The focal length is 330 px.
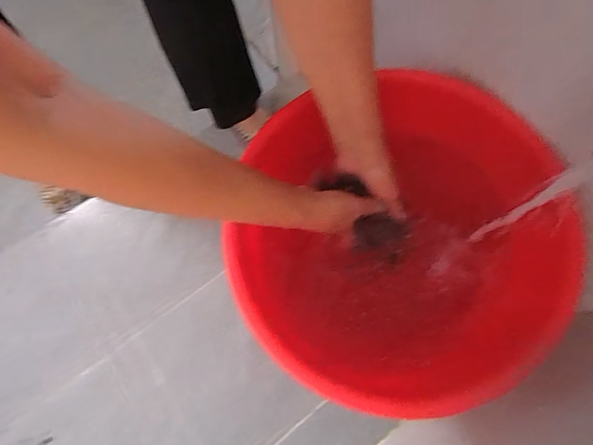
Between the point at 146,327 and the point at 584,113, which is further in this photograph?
the point at 146,327

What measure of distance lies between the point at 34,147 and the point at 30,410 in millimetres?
672

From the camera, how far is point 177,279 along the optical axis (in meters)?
0.681

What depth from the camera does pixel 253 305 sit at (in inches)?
12.38

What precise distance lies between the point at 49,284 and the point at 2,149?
633 millimetres

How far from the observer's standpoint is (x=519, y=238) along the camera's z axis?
1.131ft

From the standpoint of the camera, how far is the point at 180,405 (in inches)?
24.45

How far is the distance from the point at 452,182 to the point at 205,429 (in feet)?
1.946

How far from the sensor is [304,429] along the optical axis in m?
0.642

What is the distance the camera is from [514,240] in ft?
1.147

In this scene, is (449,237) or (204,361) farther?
(204,361)

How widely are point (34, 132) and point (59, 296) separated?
0.615 metres

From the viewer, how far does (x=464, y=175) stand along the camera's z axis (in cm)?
43.2

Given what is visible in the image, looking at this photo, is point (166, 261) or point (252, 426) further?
point (166, 261)

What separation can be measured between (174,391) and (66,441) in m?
0.196

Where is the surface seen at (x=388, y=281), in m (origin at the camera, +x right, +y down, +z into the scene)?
(0.117, 0.074, 0.412)

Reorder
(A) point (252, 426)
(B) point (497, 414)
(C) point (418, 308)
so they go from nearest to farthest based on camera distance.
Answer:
1. (C) point (418, 308)
2. (B) point (497, 414)
3. (A) point (252, 426)

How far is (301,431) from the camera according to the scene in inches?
25.26

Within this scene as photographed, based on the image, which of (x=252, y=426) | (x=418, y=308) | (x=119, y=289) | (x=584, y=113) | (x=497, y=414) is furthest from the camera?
(x=119, y=289)

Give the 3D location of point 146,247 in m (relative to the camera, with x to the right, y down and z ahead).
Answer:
(-0.303, 0.049, 0.685)

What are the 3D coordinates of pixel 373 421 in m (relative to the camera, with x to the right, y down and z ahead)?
(0.143, 0.363, 0.610)

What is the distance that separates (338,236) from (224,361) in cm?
38.2

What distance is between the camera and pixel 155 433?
611 millimetres
